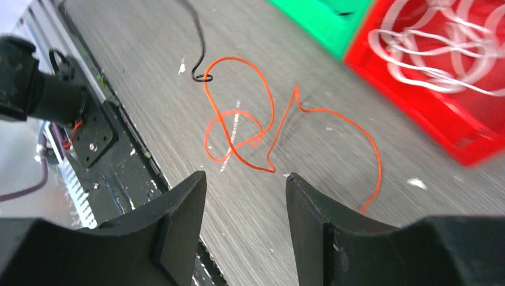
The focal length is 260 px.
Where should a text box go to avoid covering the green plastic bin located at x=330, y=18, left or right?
left
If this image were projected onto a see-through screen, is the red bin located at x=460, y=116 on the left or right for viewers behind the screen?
left
